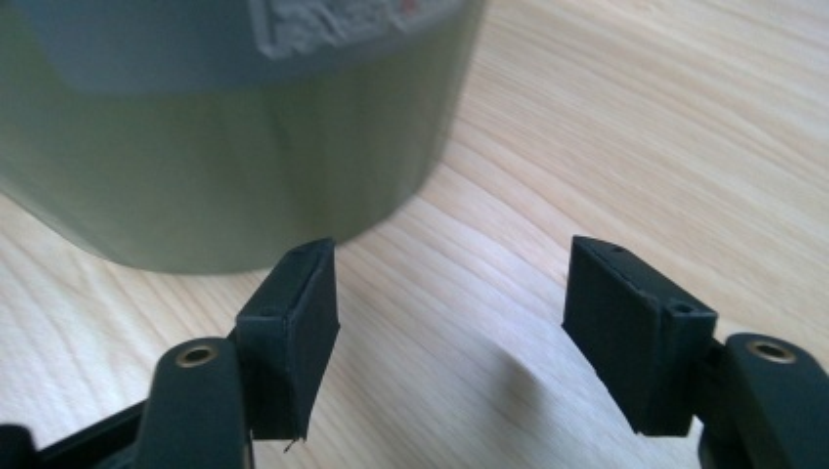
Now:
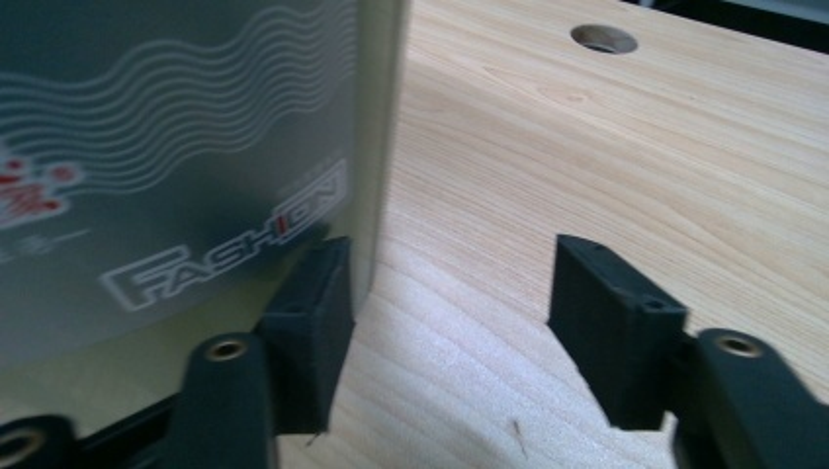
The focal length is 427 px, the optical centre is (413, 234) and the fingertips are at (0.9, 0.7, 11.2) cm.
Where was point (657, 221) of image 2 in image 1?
[720, 124]
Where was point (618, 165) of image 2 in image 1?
[682, 69]
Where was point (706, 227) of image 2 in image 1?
[772, 132]
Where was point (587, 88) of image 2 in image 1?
[657, 1]
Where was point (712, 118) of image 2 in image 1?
[790, 35]
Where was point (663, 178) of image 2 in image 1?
[730, 86]
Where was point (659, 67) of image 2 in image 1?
out of view
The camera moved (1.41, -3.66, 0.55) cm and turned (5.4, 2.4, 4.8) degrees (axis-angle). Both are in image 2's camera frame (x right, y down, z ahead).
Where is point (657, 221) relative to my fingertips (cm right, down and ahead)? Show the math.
In image 1: (720, 124)
Lens distortion: small
Corrected for the turn = (720, 124) rotated by (-5.4, -2.4, -4.8) degrees = (679, 145)
Parallax in y = 145 − 221 = -76 px
Pixels from centre = 145 − 234 = -89 px
Depth = (focal length × move down − pixels from centre × move ahead) / parallax = (427 × (-3.66) − (-89) × 0.55) / (-76) = (-1562.82 − (-48.95)) / (-76) = -1513.87 / (-76) = 19.9 cm
Right of the camera = (x − centre x) × depth / focal length = (657 − 413) × 19.9 / 427 = 11.4 cm
Down from the camera = (y − centre y) × depth / focal length = (221 − 234) × 19.9 / 427 = -0.6 cm
From the fingertips = (right, down, depth) − fingertips = (11.4, -0.6, 19.9) − (0.9, 0.7, 11.2) = (10.5, -1.3, 8.7) cm
Between the fingers? no
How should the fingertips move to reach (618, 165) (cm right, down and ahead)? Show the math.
In image 1: (682, 69)
Lens distortion: small
Corrected for the turn = (682, 69) rotated by (-5.4, -2.4, -4.8) degrees = (637, 97)
Parallax in y = 97 − 165 = -68 px
Pixels from centre = 97 − 234 = -137 px
Depth = (focal length × move down − pixels from centre × move ahead) / parallax = (427 × (-3.66) − (-137) × 0.55) / (-68) = (-1562.82 − (-75.35)) / (-68) = -1487.47 / (-68) = 21.9 cm
Right of the camera ≈ 10.6 cm
Down from the camera ≈ -3.6 cm
From the fingertips = (right, down, depth) − fingertips = (10.6, -3.6, 21.9) − (0.9, 0.7, 11.2) = (9.7, -4.3, 10.7) cm
Between the fingers? no
